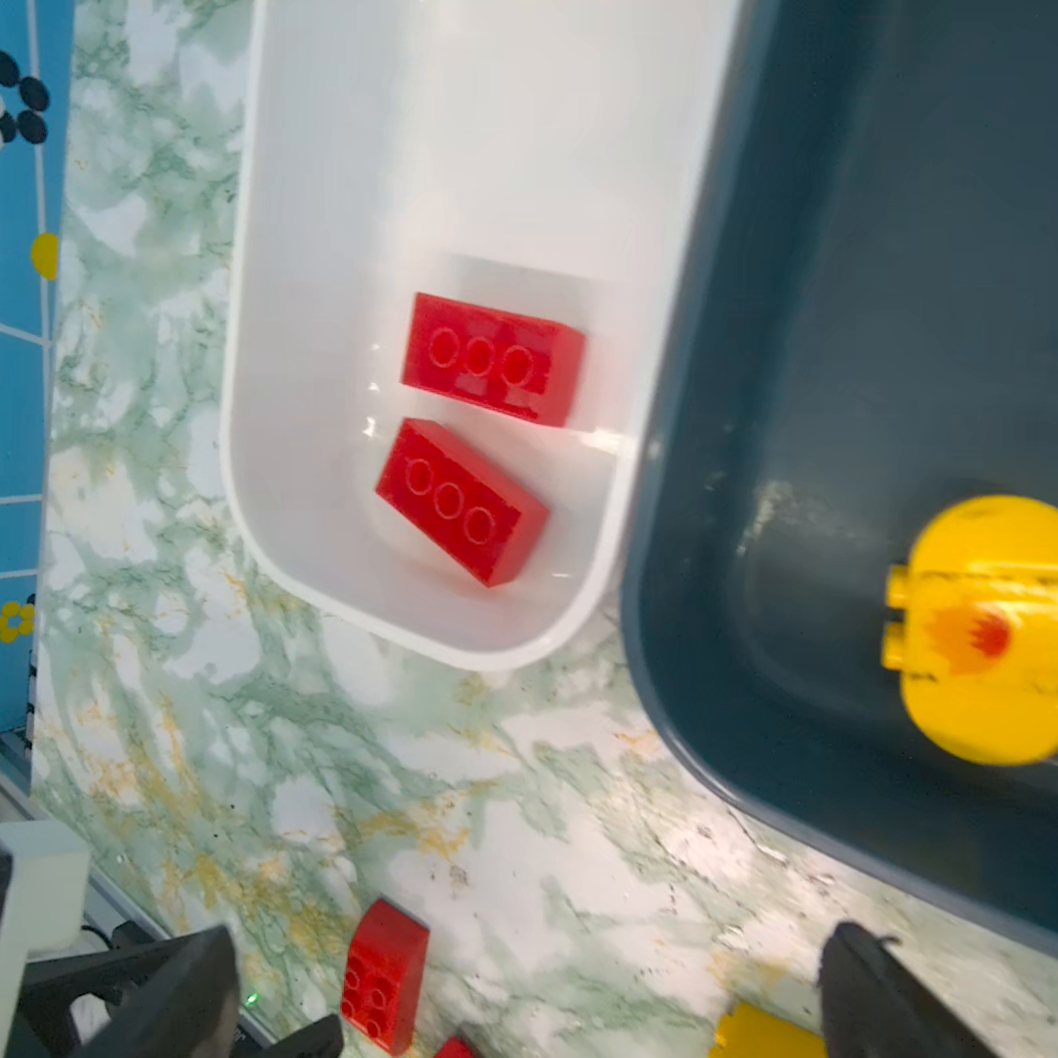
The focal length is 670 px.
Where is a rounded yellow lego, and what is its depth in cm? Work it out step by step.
Location: (994, 591)
Opposite edges: (976, 762), (1002, 495)
Span in pixels = sqrt((1002 - 976)^2 + (762 - 495)^2) = 268 px
Physical span: about 6.4 cm
Distance from the camera = focal length * physical span / span in pixels = 670 * 6.4 / 268 = 16.0 cm
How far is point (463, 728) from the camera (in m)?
0.295
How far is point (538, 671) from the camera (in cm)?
27.3
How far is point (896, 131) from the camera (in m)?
0.191
